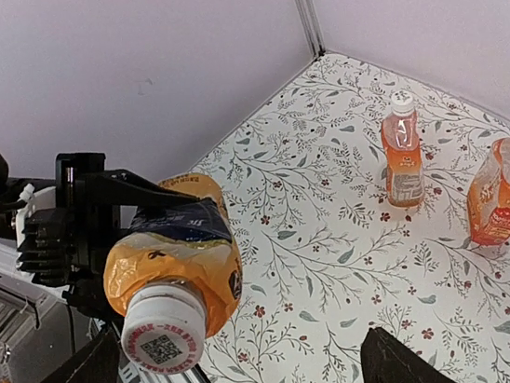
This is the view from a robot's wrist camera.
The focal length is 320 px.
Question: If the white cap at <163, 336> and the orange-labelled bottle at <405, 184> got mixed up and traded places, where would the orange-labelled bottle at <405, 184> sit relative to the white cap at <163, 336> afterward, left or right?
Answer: Left.

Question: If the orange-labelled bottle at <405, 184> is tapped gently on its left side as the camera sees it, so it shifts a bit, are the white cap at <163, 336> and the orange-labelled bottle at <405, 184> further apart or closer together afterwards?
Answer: Further apart.

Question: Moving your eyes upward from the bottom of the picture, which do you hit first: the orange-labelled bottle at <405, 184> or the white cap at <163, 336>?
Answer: The white cap.

